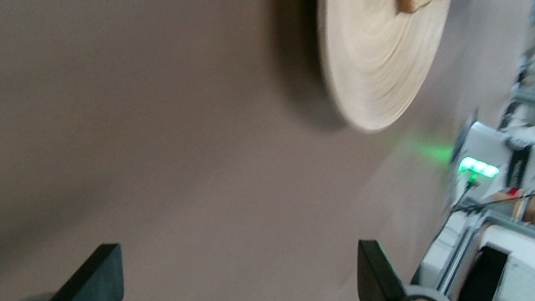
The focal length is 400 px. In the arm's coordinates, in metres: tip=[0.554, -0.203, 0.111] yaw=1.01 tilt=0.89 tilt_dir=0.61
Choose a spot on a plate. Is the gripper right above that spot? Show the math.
Plate: pixel (373, 42)
Spot straight below the gripper: (109, 162)
Error right in the image ≈ 0.289 m
Error up in the image ≈ 0.013 m
Image right, in the arm's axes = (cos(yaw), sin(yaw)) = (cos(1.01), sin(1.01)) = (0.532, 0.847)
Image up, in the arm's axes = (-sin(yaw), cos(yaw)) = (-0.847, 0.532)
Move = error right * image right + error up * image up = 0.289 * (0.532, 0.847) + 0.013 * (-0.847, 0.532) = (0.143, 0.252) m
Goal = tip + move = (0.554, -0.203) + (0.143, 0.252) = (0.697, 0.049) m
Distance to move = sqrt(0.143^2 + 0.252^2) = 0.290 m
Lined up (within 0.02 m)? 0.290 >= 0.02, so no
